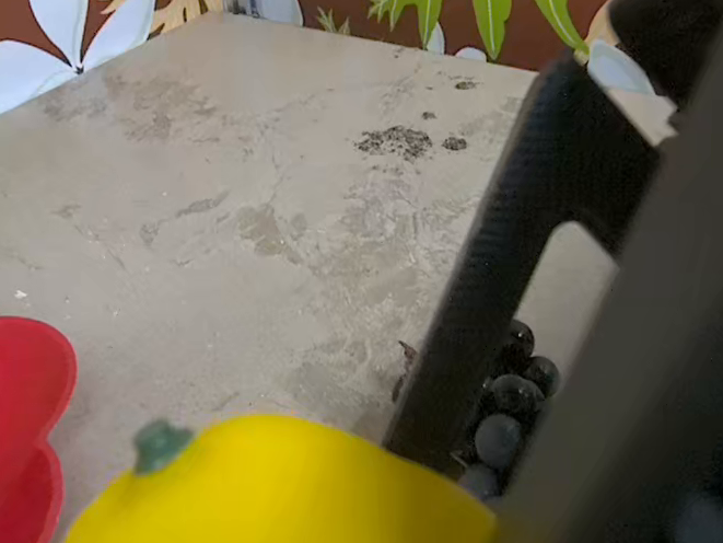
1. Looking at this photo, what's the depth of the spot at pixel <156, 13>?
approximately 79.4 cm
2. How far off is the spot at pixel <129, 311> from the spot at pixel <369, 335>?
approximately 13.9 cm
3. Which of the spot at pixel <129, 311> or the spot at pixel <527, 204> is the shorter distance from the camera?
the spot at pixel <527, 204>
